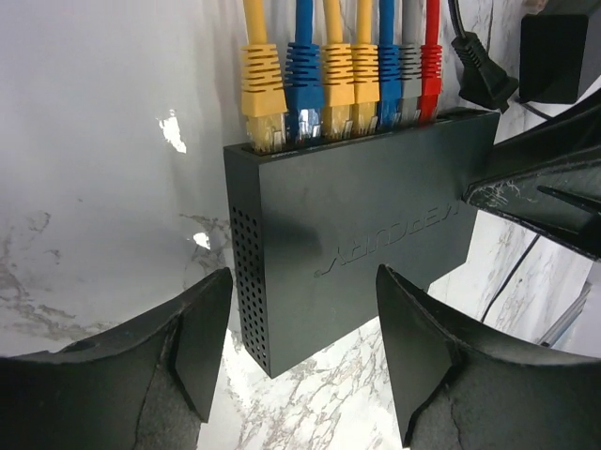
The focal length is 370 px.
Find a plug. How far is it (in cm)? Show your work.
Pixel: (486, 86)
Edge pixels: (459, 93), (494, 62)
Size in pixels = √((494 - 459)² + (93 - 62)²) = 47 px
Physical size ≈ 2.5 cm
Distance = focal length · physical size / size in pixels = 370 · 2.5 / 47 = 19.7 cm
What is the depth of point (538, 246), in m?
0.425
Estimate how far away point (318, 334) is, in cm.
17.1
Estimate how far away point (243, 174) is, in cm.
12.8
